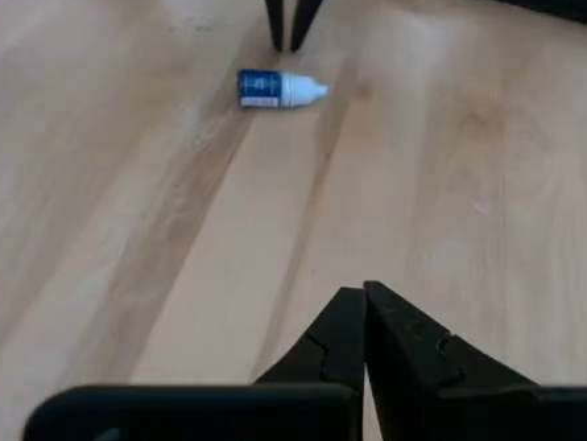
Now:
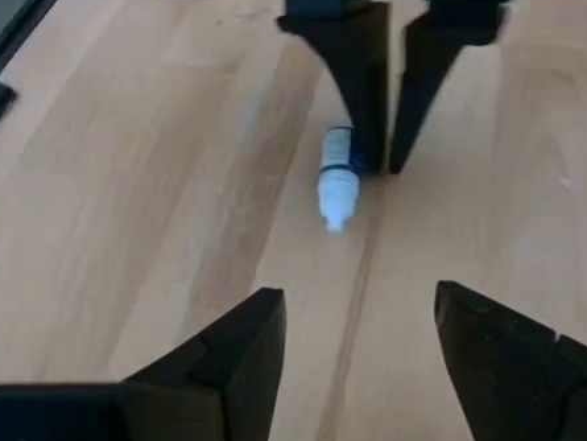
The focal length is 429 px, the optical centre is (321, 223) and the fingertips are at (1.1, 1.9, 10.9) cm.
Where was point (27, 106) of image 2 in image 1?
out of view
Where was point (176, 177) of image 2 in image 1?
[107, 164]
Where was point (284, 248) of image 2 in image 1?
[217, 240]
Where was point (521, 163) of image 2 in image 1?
[441, 186]
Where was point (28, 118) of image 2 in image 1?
out of view
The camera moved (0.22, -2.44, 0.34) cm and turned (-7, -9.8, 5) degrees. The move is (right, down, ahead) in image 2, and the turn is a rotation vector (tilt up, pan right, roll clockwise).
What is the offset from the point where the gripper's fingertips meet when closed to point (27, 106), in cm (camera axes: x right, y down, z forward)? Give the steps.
In image 1: out of view, so can't triangulate
Estimated depth ≈ 24.1 cm
Right of the camera ≈ -16.7 cm
Down from the camera ≈ -6.7 cm
Offset = (right, down, depth) − fingertips = (-16.7, -6.7, 24.1) − (1.1, 1.9, 10.9) = (-17.8, -8.6, 13.2) cm
Would the fingertips close on that exact spot? no
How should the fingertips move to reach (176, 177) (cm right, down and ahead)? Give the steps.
In image 1: (107, 164)
Lens distortion: small
With the camera's turn undone = (107, 164) rotated by (7, 9.8, -5) degrees = (183, 130)
Shift in y = 130 − 177 = -47 px
Pixels from centre = 130 − 223 = -93 px
Depth = (focal length × move down − pixels from centre × move ahead) ÷ shift = (429 × (-2.44) − (-93) × 0.34) ÷ (-47) = (-1046.76 − (-31.62)) ÷ (-47) = -1015.14 ÷ (-47) = 21.6 cm
Right of the camera = (x − centre x) × depth ÷ focal length = (176 − 321) × 21.6 ÷ 429 = -7.3 cm
Down from the camera = (y − centre y) × depth ÷ focal length = (177 − 223) × 21.6 ÷ 429 = -2.3 cm
Offset = (right, down, depth) − fingertips = (-7.3, -2.3, 21.6) − (1.1, 1.9, 10.9) = (-8.4, -4.2, 10.7) cm
Would the fingertips close on that exact spot? no
